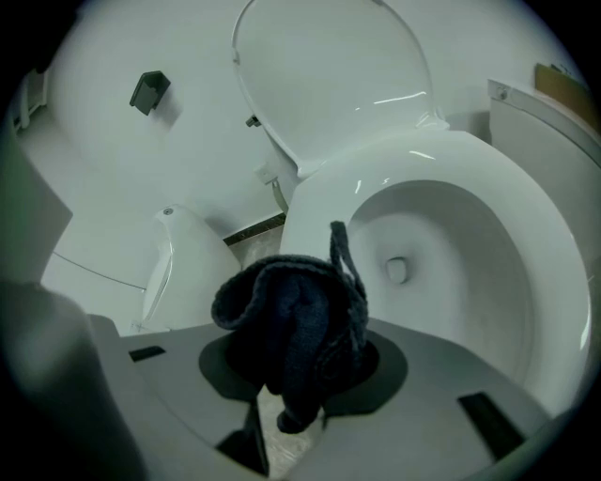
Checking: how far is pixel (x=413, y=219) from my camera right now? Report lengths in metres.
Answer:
0.270 m
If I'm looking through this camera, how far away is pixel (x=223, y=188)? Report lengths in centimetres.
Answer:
73.9 cm
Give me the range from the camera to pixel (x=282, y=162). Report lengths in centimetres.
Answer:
29.7 cm
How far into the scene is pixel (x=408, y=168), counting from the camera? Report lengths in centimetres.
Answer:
18.1 cm
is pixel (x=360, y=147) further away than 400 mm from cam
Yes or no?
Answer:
No
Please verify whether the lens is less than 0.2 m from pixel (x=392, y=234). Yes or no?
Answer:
No
